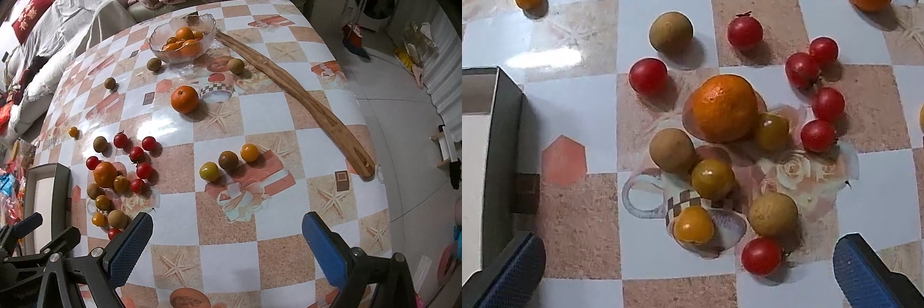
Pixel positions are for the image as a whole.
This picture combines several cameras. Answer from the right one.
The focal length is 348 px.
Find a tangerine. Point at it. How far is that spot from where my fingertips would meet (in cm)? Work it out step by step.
Where the fingertips would meet: pixel (686, 224), depth ≈ 13.1 cm
Tangerine: pixel (723, 108), depth ≈ 18.0 cm
Ahead = object depth − fingertip depth = 18.0 − 13.1 = 4.9 cm
Right of the fingertips ≈ 1.9 cm
Down from the fingertips ≈ -4.8 cm
Distance = √(ahead² + right² + down²) = √(4.9² + 1.9² + (-4.8)²) = 7.1 cm
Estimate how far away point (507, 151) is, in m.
0.189
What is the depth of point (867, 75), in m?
0.219
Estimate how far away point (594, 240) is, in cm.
19.2
